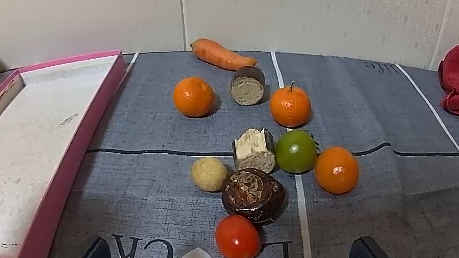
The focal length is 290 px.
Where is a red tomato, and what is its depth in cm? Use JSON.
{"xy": [236, 238], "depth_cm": 16.7}
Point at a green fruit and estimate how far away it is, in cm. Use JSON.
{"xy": [295, 151], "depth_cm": 21.4}
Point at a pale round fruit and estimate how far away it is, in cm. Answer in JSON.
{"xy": [209, 173], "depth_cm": 20.8}
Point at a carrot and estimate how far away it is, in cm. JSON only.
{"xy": [221, 55], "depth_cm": 35.2}
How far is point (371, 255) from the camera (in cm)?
8.7
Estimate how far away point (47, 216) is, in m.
0.176
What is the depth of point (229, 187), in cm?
19.8
